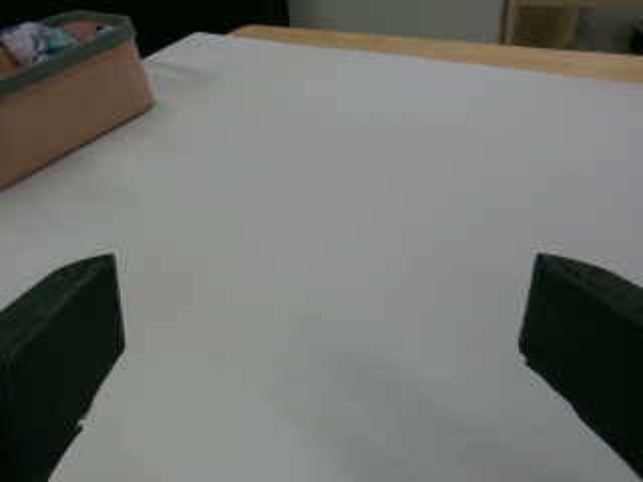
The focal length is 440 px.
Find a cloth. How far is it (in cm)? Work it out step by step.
Pixel: (37, 39)
Edges: (9, 51), (60, 28)
Apparent size = √((60 − 9)² + (51 − 28)²) = 56 px
True size ≈ 5.6 cm
Depth = focal length × true size / apparent size = 440 × 5.6 / 56 = 44.0 cm
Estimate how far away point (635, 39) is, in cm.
153.6
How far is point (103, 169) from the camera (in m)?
0.396
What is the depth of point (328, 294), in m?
0.228
